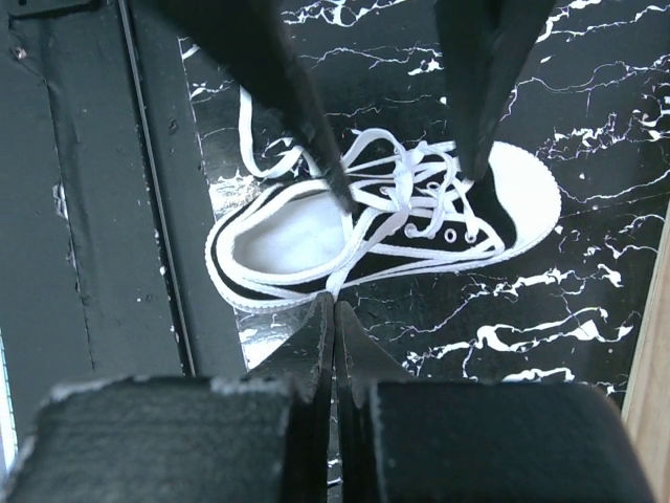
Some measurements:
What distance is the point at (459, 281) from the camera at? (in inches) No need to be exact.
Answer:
12 in
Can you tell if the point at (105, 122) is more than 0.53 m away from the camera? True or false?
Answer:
False
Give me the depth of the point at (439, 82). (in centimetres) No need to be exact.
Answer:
33 cm
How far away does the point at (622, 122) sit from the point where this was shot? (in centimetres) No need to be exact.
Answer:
33 cm
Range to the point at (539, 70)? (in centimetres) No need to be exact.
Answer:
33 cm
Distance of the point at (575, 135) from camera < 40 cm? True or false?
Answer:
True
